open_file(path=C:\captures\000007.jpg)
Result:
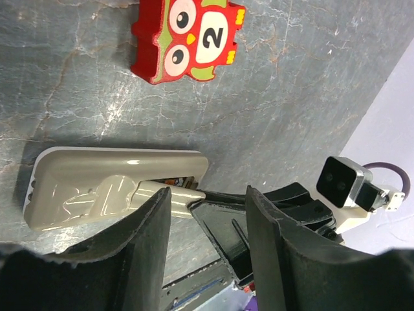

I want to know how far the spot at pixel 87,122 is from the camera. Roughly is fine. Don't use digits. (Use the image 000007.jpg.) one hundred fifty-five millimetres
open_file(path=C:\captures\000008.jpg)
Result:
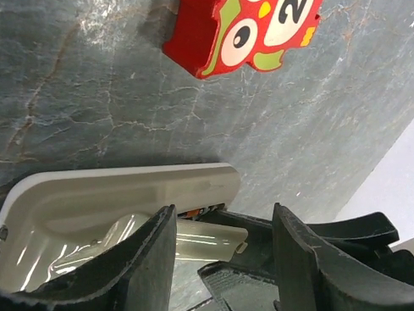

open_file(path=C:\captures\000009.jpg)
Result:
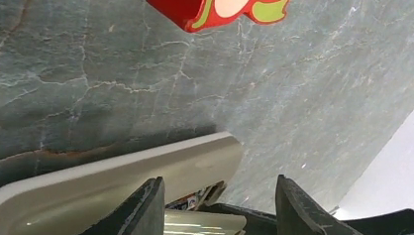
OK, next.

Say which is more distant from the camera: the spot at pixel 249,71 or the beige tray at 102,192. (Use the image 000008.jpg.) the spot at pixel 249,71
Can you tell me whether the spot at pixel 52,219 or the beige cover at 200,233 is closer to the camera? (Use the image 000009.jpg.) the spot at pixel 52,219
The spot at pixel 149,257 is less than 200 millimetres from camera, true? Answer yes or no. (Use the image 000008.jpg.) yes
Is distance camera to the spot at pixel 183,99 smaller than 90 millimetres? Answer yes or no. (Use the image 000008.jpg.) no
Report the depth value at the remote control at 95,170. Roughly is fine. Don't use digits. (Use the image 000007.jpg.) one hundred fifty-eight millimetres
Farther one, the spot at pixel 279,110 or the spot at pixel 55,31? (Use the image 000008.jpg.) the spot at pixel 279,110
